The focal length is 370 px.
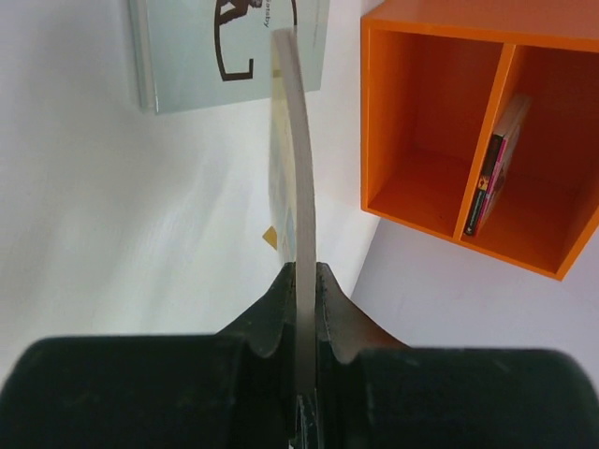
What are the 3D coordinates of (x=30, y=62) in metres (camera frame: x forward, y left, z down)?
(0.197, 0.149, -0.089)

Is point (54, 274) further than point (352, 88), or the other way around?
point (352, 88)

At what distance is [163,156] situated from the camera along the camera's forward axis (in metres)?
0.290

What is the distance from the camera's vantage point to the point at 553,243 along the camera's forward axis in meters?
0.596

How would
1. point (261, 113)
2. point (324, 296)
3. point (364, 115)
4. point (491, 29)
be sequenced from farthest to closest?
point (364, 115)
point (491, 29)
point (261, 113)
point (324, 296)

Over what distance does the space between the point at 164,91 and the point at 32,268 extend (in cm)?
14.7

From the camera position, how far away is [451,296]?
796 mm

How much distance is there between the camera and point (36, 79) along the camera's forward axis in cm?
20.1

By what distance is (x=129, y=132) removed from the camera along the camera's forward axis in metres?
0.258

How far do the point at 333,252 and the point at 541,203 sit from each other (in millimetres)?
390

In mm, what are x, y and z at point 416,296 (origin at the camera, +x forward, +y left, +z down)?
(829, -256, 164)

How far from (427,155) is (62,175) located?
2.307 feet

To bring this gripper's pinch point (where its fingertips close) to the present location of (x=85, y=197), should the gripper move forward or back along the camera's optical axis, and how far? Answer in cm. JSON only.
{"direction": "forward", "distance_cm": 10.0}

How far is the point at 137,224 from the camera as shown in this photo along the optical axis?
292 mm

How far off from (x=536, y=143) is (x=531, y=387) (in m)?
0.769

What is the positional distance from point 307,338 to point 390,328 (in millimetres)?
820

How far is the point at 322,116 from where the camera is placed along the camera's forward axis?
0.473m

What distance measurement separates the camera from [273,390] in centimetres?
5.0

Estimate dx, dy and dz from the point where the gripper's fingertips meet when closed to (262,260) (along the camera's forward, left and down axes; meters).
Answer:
(0.324, 0.055, 0.027)

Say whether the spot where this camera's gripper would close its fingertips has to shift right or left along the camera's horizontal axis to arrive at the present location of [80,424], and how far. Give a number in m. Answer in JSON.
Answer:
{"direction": "left", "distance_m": 0.019}

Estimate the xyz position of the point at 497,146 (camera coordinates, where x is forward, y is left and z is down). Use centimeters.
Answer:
(49.3, -26.3, -10.7)

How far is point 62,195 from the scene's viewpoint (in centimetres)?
23.5

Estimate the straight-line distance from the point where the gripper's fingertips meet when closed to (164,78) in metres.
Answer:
0.187

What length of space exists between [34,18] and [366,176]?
1.717ft

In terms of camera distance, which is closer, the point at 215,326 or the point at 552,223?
the point at 215,326

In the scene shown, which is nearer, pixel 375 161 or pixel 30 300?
pixel 30 300

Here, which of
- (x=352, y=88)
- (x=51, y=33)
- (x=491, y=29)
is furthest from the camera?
(x=352, y=88)
